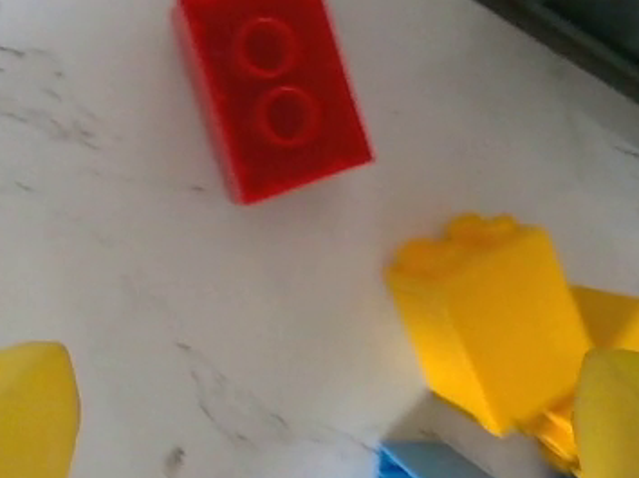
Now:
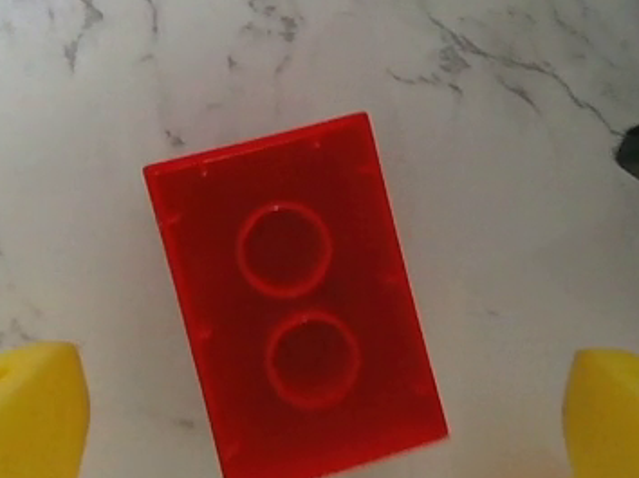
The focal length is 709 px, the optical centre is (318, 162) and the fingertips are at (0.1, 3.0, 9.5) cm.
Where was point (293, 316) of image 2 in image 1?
[275, 88]
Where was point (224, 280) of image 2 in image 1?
[231, 65]
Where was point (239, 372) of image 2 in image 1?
[243, 122]
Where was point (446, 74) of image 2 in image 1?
out of view
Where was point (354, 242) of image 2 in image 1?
[310, 42]
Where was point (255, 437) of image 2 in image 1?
[255, 162]
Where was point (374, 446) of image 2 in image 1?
[329, 168]
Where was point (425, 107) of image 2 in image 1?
out of view
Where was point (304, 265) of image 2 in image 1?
[279, 57]
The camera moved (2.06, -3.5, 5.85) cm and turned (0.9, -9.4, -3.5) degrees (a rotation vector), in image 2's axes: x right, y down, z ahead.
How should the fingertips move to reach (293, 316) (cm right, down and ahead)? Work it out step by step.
Same point in image 1: (275, 88)
Lens distortion: small
With the camera's turn undone = (275, 88) rotated by (-0.9, 9.4, 3.5) degrees = (396, 100)
Shift in y = 100 − 316 = -216 px
Pixels from centre = 100 − 162 = -62 px
Depth = (focal length × move down − pixels from centre × move ahead) ÷ shift = (709 × (-3.5) − (-62) × 5.85) ÷ (-216) = (-2481.5 − (-362.7)) ÷ (-216) = -2118.8 ÷ (-216) = 9.8 cm
Right of the camera = (x − centre x) × depth ÷ focal length = (293 − 318) × 9.8 ÷ 709 = -0.3 cm
Down from the camera = (y − centre y) × depth ÷ focal length = (316 − 162) × 9.8 ÷ 709 = 2.1 cm
Offset = (right, down, depth) − fingertips = (-0.3, 2.1, 9.8) − (0.1, 3.0, 9.5) = (-0.4, -0.9, 0.3) cm
Between the fingers? maybe
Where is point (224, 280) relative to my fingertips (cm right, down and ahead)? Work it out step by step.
Same point in image 1: (231, 65)
Lens distortion: small
With the camera's turn undone = (231, 65) rotated by (-0.9, 9.4, 3.5) degrees = (353, 75)
Shift in y = 75 − 280 = -205 px
Pixels from centre = 75 − 162 = -87 px
Depth = (focal length × move down − pixels from centre × move ahead) ÷ shift = (709 × (-3.5) − (-87) × 5.85) ÷ (-205) = (-2481.5 − (-508.95)) ÷ (-205) = -1972.55 ÷ (-205) = 9.6 cm
Right of the camera = (x − centre x) × depth ÷ focal length = (224 − 318) × 9.6 ÷ 709 = -1.3 cm
Down from the camera = (y − centre y) × depth ÷ focal length = (280 − 162) × 9.6 ÷ 709 = 1.6 cm
Offset = (right, down, depth) − fingertips = (-1.3, 1.6, 9.6) − (0.1, 3.0, 9.5) = (-1.4, -1.4, 0.1) cm
Between the fingers? maybe
